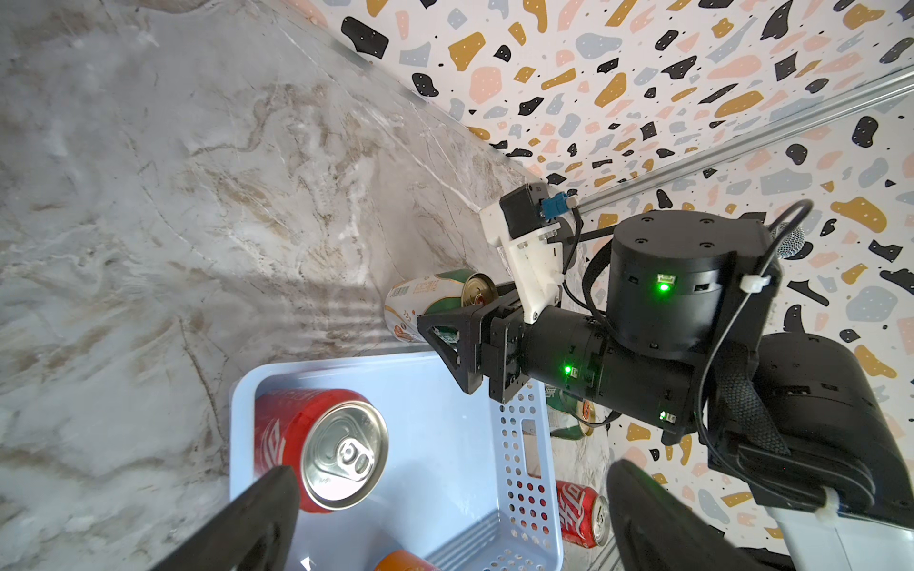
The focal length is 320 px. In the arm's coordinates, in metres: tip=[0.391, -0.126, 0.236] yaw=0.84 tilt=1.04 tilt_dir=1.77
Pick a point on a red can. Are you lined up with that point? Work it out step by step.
Red can: pixel (319, 429)
Going straight down, the gripper lands at: (302, 446)
Error right in the image ≈ 0.007 m
Error up in the image ≈ 0.007 m
Image right, in the arm's axes = (cos(yaw), sin(yaw)) = (cos(0.84), sin(0.84)) = (0.667, 0.745)
Image up, in the arm's axes = (-sin(yaw), cos(yaw)) = (-0.745, 0.667)
Move = error right * image right + error up * image up = 0.007 * (0.667, 0.745) + 0.007 * (-0.745, 0.667) = (-0.001, 0.010) m
Goal = tip + move = (0.391, -0.126) + (-0.001, 0.010) = (0.390, -0.116) m
Length of the move = sqrt((-0.001)^2 + 0.010^2) = 0.010 m
Lined up (within 0.02 m)? 0.010 < 0.02, so yes
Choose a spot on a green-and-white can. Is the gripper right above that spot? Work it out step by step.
Green-and-white can: pixel (449, 290)
Going straight down, the gripper lands at: (302, 446)
Error right in the image ≈ 0.108 m
Error up in the image ≈ 0.105 m
Image right, in the arm's axes = (cos(yaw), sin(yaw)) = (cos(0.84), sin(0.84)) = (0.667, 0.745)
Image up, in the arm's axes = (-sin(yaw), cos(yaw)) = (-0.745, 0.667)
Move = error right * image right + error up * image up = 0.108 * (0.667, 0.745) + 0.105 * (-0.745, 0.667) = (-0.006, 0.150) m
Goal = tip + move = (0.391, -0.126) + (-0.006, 0.150) = (0.385, 0.024) m
Length of the move = sqrt((-0.006)^2 + 0.150^2) = 0.150 m
Lined up (within 0.02 m)? 0.150 >= 0.02, so no
